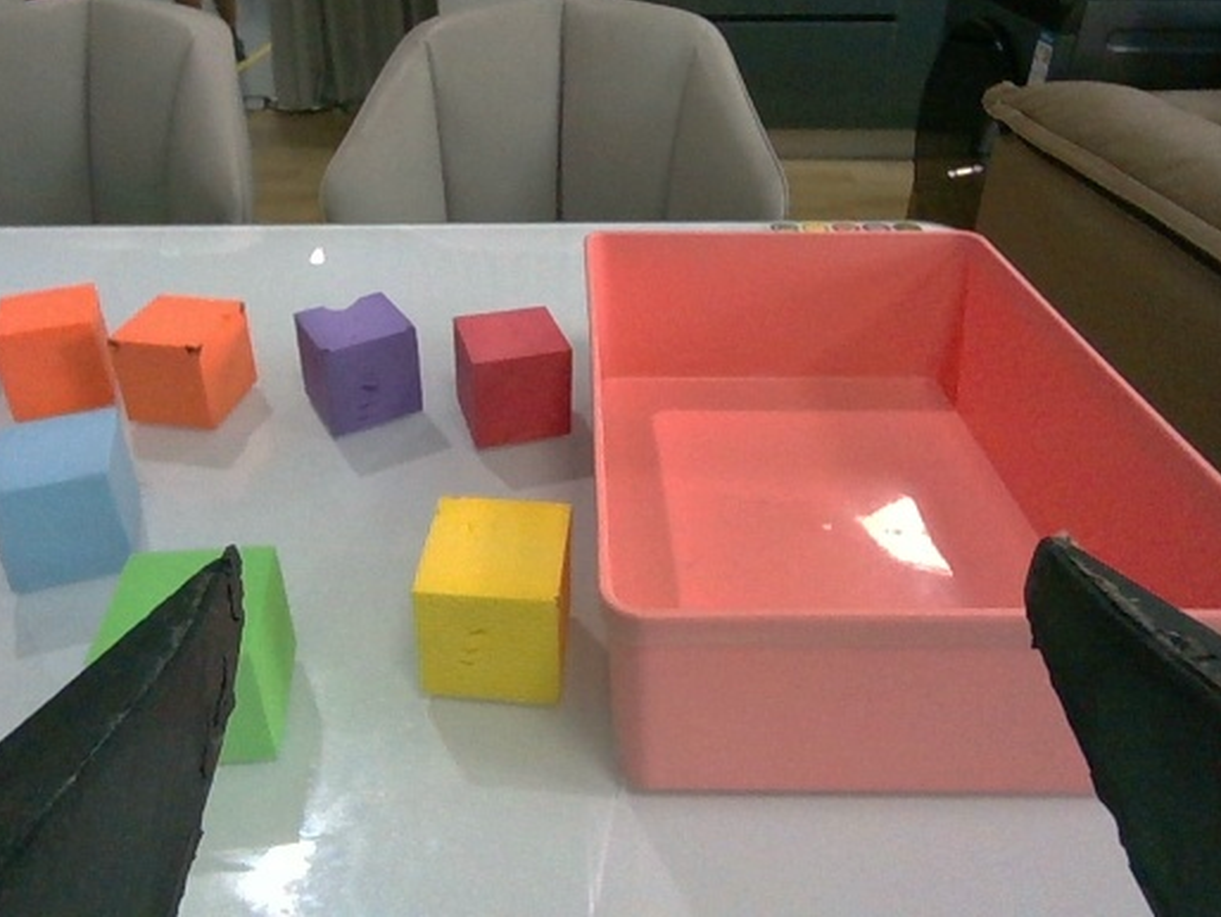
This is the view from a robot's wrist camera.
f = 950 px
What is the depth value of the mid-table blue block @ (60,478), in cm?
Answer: 44.3 cm
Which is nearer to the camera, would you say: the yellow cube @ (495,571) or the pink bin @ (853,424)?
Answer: The yellow cube
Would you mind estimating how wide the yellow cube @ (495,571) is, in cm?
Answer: 6.2 cm
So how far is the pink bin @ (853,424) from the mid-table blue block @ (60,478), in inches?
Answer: 17.5 in
